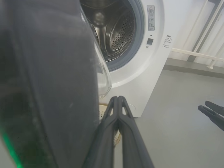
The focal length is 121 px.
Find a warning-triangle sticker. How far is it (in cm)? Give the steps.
Pixel: (151, 17)
Endpoints: (150, 5), (152, 30)
Apparent span = sqrt((152 - 150)**2 + (30 - 5)**2) = 25 px
True span ~ 8.2 cm
Distance from the camera = focal length * true span / apparent span = 121 * 8.2 / 25 = 39.7 cm
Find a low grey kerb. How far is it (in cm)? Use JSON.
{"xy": [208, 72], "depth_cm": 136.9}
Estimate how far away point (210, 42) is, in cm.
132.1
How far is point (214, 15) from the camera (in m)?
1.135
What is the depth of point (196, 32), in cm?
131.4
